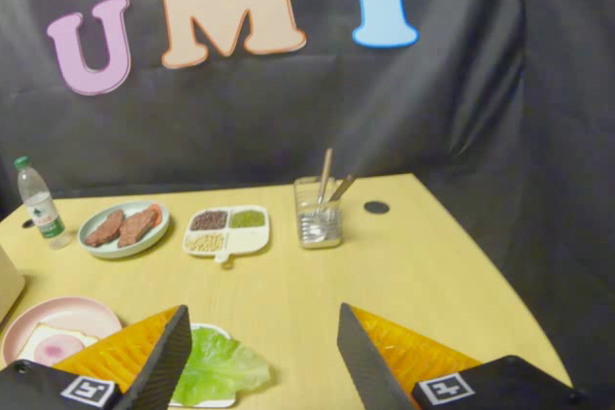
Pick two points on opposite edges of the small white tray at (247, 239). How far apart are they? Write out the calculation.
Actual size ~ 16.6 cm
Edges: (184, 237), (269, 232)
Size in the image = sqrt((269 - 184)**2 + (237 - 232)**2) = 85 px
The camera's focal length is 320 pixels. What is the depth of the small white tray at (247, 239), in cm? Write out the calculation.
Depth = focal length * actual size / size in the image = 320 * 16.6 / 85 = 62.5 cm
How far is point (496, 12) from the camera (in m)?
0.594
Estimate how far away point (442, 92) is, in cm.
72.4
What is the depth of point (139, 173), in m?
0.935
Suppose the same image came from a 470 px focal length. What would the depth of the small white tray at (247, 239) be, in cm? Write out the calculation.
Depth = focal length * actual size / size in the image = 470 * 16.6 / 85 = 91.8 cm
